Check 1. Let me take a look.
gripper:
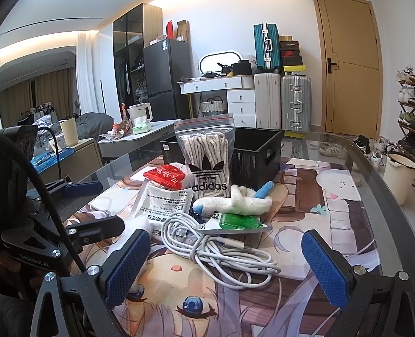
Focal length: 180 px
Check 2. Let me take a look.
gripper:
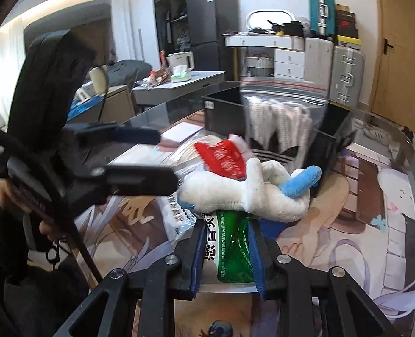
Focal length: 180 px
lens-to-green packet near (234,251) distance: 10.0 cm
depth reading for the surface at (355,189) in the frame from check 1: 22.9 cm
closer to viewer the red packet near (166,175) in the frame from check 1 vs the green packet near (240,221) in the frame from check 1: the green packet
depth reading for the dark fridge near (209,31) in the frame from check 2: 191.3 cm
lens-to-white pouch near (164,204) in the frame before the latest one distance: 23.1 cm
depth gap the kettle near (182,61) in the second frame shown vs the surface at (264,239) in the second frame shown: 117.6 cm
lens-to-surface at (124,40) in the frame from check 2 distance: 261.9 cm
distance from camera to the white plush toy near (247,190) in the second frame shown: 11.0 cm
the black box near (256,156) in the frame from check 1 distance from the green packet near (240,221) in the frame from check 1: 8.6 cm
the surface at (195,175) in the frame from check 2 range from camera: 12.5 cm
